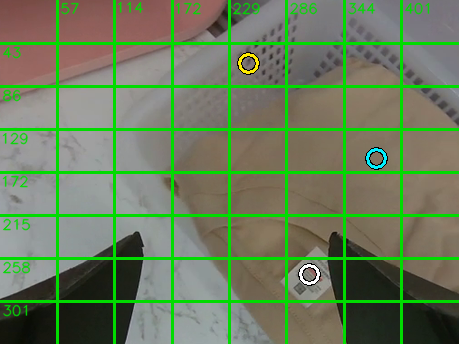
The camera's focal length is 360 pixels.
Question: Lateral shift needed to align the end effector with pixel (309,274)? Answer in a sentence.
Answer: Centering the tool tip on pixel (309,274) calls for a sideways translation of 4.9 cm right.

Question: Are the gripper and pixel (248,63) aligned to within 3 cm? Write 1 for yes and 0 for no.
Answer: 0

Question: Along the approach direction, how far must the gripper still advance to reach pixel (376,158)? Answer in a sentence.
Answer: Measured along the approach axis, the fingertips are short of pixel (376,158) by 13.1 cm.

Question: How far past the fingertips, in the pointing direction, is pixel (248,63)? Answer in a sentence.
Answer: The forward offset of pixel (248,63) from the gripper's fingertips along the gripper's axis is 22.3 cm.

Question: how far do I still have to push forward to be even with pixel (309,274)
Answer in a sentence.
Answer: Along the tool axis, pixel (309,274) sits beyond the tool tip by 2.9 cm.

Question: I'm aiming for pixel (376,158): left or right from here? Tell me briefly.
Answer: To grasp pixel (376,158), the jaws have to slide right.

